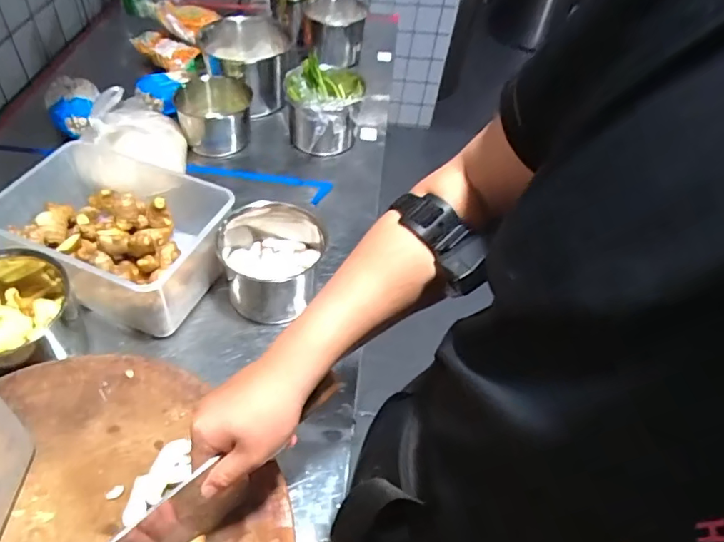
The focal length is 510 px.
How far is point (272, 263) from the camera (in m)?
0.69
